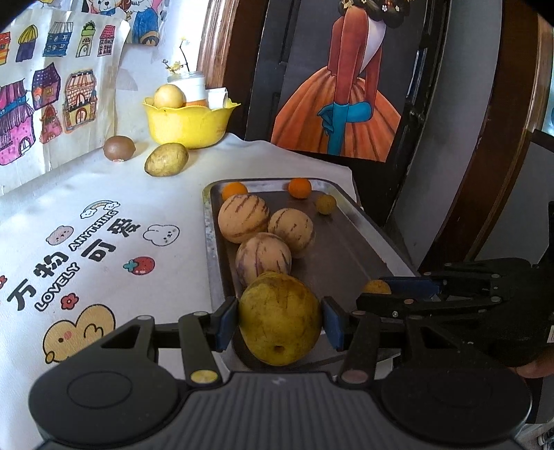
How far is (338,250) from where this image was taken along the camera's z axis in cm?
28.1

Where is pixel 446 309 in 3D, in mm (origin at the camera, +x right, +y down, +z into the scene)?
(101, 42, 127)

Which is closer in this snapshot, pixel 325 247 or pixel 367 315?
pixel 367 315

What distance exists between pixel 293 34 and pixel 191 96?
0.501 m

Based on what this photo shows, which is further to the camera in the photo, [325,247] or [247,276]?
[325,247]

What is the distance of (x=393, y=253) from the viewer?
26.7 cm

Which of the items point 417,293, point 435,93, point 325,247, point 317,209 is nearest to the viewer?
point 417,293

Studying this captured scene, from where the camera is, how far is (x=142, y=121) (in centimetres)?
48.2

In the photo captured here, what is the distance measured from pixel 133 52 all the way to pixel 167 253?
0.451 m

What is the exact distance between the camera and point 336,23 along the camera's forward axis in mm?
650

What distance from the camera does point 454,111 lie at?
0.970 metres

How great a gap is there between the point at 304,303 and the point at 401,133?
1.210 m

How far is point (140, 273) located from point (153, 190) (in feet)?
0.559

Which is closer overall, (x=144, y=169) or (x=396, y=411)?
(x=396, y=411)

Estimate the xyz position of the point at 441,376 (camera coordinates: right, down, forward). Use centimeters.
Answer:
(4.3, 3.6, 5.1)

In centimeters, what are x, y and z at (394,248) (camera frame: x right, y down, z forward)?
(13.2, 0.9, 27.2)

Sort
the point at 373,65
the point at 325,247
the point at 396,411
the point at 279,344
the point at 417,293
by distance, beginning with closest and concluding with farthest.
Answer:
the point at 396,411 → the point at 279,344 → the point at 417,293 → the point at 325,247 → the point at 373,65

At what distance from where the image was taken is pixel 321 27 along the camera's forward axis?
649 mm

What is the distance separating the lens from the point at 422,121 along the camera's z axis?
1.013 meters

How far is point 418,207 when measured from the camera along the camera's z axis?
1.284m

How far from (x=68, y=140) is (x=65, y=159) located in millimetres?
31

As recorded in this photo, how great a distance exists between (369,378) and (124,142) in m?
0.500

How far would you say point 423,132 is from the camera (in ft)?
4.231
